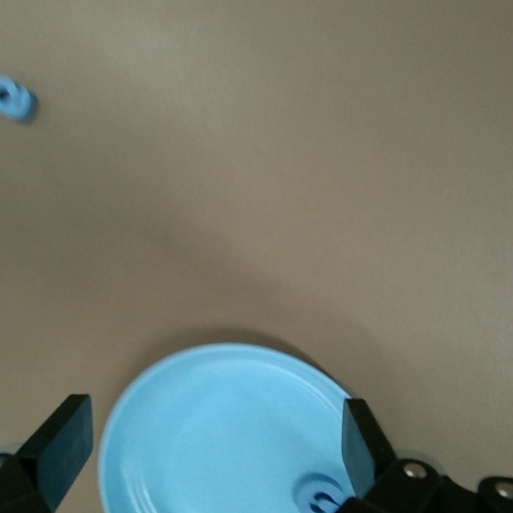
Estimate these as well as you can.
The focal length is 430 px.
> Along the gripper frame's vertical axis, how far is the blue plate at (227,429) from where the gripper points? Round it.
7 centimetres down.
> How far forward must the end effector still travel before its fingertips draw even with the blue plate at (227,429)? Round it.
13 centimetres.
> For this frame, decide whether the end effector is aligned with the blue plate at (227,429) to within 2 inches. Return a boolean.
False
